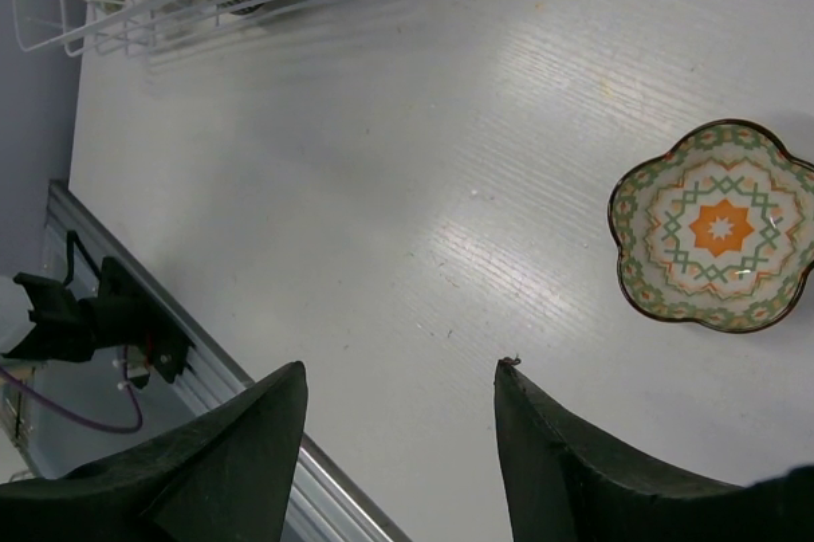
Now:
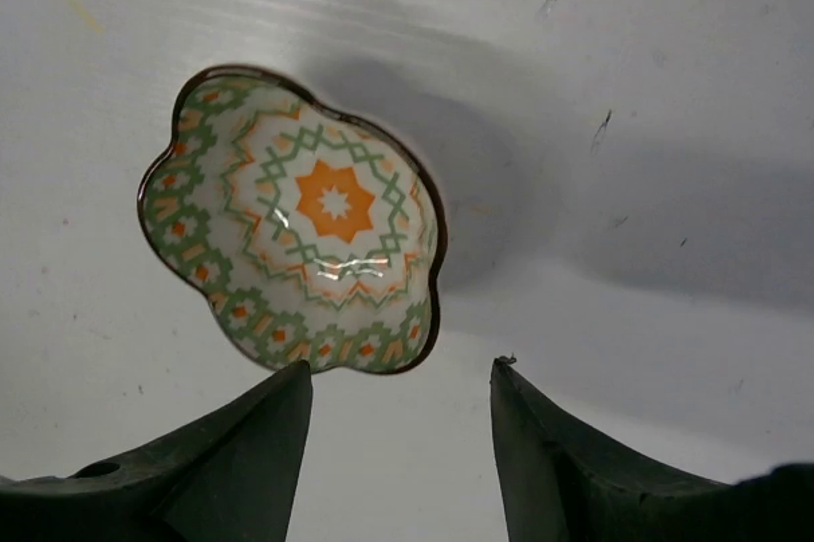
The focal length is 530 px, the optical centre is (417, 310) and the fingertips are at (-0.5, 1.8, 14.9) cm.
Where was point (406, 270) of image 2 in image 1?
[755, 282]
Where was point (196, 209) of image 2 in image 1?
[634, 201]
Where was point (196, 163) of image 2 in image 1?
[660, 172]
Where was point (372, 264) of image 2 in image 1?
[725, 275]
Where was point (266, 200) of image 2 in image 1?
[670, 214]
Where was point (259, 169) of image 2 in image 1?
[680, 193]
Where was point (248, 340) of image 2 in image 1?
[629, 288]
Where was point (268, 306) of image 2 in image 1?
[642, 277]
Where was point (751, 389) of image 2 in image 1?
out of view
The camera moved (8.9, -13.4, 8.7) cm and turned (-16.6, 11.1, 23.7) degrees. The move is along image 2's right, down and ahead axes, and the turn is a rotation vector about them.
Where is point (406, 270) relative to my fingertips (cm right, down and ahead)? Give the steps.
Match in image 1: (755, 282)
Lens distortion: small
Corrected for the turn = (755, 282) rotated by (16.6, -11.1, -23.7) degrees = (581, 19)
Disparity in y = 19 - 270 = -251 px
Pixels from centre = 19 - 310 = -291 px
Depth = (focal length × move down - pixels from centre × move ahead) / disparity = (530 × (-13.4) - (-291) × 8.7) / (-251) = (-7102 - (-2531.7)) / (-251) = -4570.3 / (-251) = 18.2 cm
Right of the camera = (x - centre x) × depth / focal length = (406 - 417) × 18.2 / 530 = -0.4 cm
Down from the camera = (y - centre y) × depth / focal length = (270 - 310) × 18.2 / 530 = -1.4 cm
From the fingertips = (right, down, depth) - fingertips = (-0.4, -1.4, 18.2) - (-0.5, 1.8, 14.9) = (0.1, -3.2, 3.3) cm
Between the fingers? no
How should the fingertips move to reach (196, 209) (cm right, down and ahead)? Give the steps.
Match in image 1: (634, 201)
Lens distortion: small
Corrected for the turn = (634, 201) rotated by (16.6, -11.1, -23.7) degrees = (445, -27)
Disparity in x = 445 - 196 = 249 px
Pixels from centre = 445 - 417 = 28 px
Depth = (focal length × move right - pixels from centre × move ahead) / disparity = (530 × 8.9 - 28 × 8.7) / 249 = (4717 - 243.6) / 249 = 4473.4 / 249 = 18.0 cm
Right of the camera = (x - centre x) × depth / focal length = (196 - 417) × 18.0 / 530 = -7.5 cm
Down from the camera = (y - centre y) × depth / focal length = (209 - 310) × 18.0 / 530 = -3.4 cm
From the fingertips = (right, down, depth) - fingertips = (-7.5, -3.4, 18.0) - (-0.5, 1.8, 14.9) = (-7.0, -5.2, 3.1) cm
Between the fingers? no
